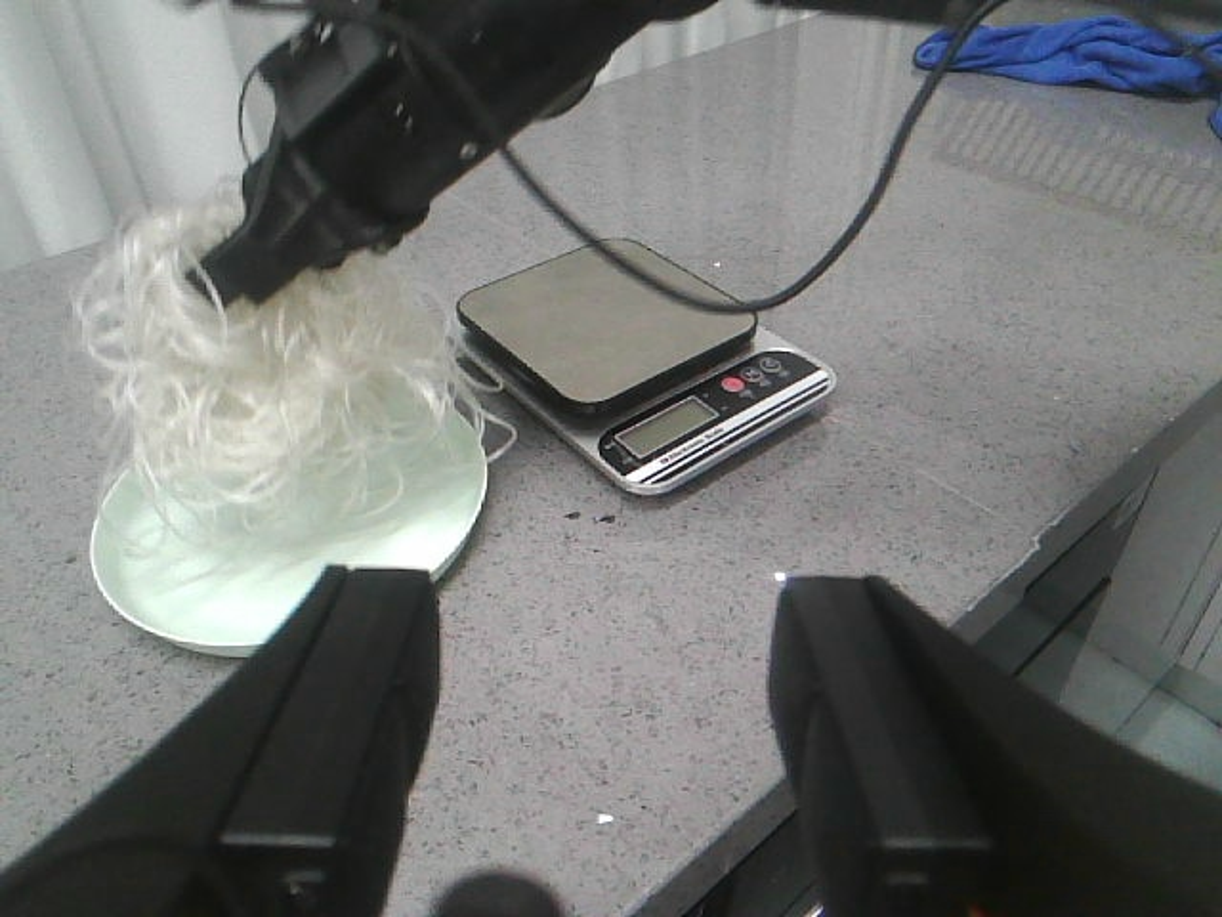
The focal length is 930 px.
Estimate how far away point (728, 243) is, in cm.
68.2
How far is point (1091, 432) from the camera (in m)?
0.502
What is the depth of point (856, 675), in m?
0.093
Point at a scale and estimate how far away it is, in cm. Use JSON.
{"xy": [655, 386], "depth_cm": 49.9}
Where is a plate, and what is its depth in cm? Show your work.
Pixel: (214, 600)
Opposite edges: (96, 579), (478, 512)
Apparent size = √((478 − 96)² + (579 − 512)²) = 388 px
Physical size ≈ 16.7 cm
Depth = focal length × physical size ÷ apparent size = 930 × 16.7 ÷ 388 = 40.0 cm
